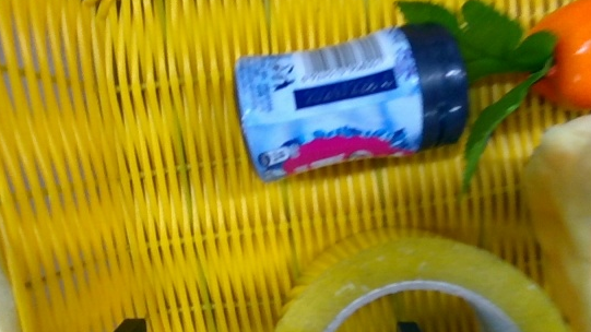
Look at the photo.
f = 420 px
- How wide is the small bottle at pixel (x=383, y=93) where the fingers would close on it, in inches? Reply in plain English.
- The span of the small bottle at pixel (x=383, y=93) from edge to edge is 1.6 in.
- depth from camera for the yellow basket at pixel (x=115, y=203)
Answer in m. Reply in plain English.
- The yellow basket at pixel (x=115, y=203) sits 0.187 m from the camera.
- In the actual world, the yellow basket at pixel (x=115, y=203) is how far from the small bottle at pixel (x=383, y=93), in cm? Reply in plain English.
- The small bottle at pixel (x=383, y=93) lies at a distance from the yellow basket at pixel (x=115, y=203) of about 12.6 cm.
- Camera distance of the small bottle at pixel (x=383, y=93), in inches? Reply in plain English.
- The camera is separated from the small bottle at pixel (x=383, y=93) by 5.5 in.
